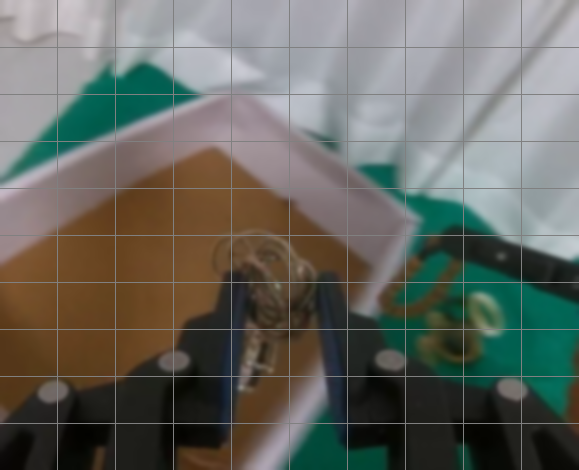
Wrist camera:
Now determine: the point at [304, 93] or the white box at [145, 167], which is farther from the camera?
point at [304, 93]
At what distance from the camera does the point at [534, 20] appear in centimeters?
49.5
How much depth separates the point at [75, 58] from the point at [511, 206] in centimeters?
13.0
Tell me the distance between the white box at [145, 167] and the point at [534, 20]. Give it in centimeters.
63.8
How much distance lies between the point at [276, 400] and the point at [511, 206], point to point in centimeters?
63.2
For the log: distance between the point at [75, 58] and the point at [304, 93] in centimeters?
43.3
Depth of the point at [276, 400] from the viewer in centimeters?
37.4
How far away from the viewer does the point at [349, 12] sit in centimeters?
56.6
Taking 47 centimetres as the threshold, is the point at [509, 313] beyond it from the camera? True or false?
True.
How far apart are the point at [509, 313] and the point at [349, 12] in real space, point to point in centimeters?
57.0
